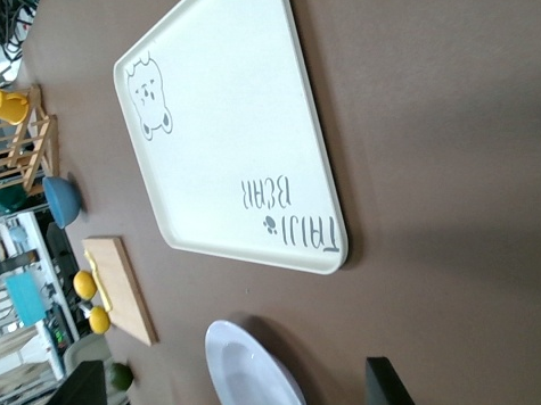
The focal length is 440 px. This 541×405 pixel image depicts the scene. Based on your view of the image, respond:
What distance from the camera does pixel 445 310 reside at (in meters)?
0.297

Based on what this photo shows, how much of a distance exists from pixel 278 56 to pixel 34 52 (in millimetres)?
883

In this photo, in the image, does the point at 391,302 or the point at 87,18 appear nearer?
the point at 391,302

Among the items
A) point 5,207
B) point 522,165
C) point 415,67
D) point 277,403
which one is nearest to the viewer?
point 522,165

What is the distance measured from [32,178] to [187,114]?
85.9 centimetres

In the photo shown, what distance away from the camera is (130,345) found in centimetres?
116.8

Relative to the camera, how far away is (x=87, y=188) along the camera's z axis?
39.24 inches

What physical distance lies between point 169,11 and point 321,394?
1.425 feet

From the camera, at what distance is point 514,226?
0.243 metres

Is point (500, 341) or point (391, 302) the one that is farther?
point (391, 302)

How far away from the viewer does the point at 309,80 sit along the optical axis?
1.092 ft

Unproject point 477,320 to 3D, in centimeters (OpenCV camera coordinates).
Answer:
(13.2, 7.5, 27.9)

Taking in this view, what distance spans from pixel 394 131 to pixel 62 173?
3.573 ft

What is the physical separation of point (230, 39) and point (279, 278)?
23.6cm

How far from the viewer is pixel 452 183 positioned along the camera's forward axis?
0.264 metres

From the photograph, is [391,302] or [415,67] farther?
[391,302]

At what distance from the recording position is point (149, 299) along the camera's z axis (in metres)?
0.869

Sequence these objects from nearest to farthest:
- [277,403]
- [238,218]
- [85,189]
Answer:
1. [238,218]
2. [277,403]
3. [85,189]

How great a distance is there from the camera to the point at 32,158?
1116 millimetres

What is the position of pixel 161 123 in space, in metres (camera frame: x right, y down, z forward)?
(-0.139, -0.100, 0.557)

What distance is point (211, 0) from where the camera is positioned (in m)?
0.393

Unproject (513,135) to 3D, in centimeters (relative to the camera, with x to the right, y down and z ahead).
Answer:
(12.5, -3.4, 22.8)

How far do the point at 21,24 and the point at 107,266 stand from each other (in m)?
0.591
